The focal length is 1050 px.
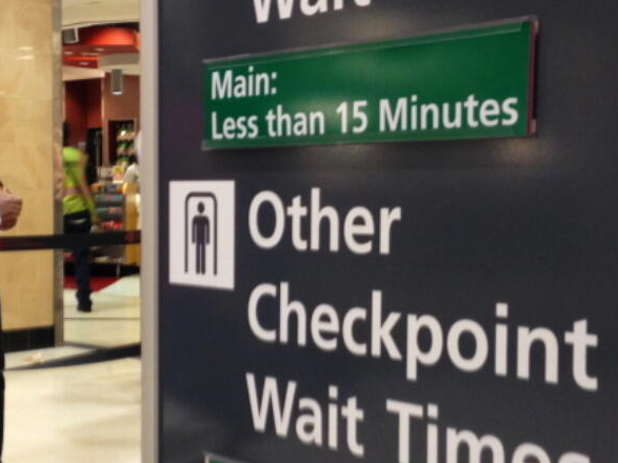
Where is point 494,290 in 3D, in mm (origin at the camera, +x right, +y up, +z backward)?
(241, -78, -1383)

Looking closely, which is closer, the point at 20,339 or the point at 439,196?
the point at 439,196

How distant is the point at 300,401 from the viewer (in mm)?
1633

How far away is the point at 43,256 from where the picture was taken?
25.6 ft

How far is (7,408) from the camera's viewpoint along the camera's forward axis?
208 inches

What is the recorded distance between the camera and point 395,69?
4.81ft

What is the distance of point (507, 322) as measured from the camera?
1.37 m

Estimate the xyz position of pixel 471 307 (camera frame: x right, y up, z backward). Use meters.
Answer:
(0.21, -0.10, -1.41)

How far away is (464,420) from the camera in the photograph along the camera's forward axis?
4.65ft

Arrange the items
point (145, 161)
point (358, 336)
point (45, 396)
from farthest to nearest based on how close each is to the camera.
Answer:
1. point (45, 396)
2. point (145, 161)
3. point (358, 336)

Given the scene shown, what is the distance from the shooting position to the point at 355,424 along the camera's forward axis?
1.56 m

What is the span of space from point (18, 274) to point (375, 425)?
6.57 metres

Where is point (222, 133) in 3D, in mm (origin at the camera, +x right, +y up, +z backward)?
(-145, 164, -1749)

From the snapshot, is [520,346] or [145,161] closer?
[520,346]

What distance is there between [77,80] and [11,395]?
19.2 meters

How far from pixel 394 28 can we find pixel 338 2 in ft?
0.39

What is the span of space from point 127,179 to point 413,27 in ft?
44.9

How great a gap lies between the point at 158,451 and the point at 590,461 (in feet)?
2.88

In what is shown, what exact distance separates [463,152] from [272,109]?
1.21 ft

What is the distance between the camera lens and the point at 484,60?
4.47ft

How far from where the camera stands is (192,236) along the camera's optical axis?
71.8 inches

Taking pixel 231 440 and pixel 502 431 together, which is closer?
pixel 502 431

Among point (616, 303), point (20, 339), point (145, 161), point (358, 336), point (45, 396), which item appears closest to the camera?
point (616, 303)
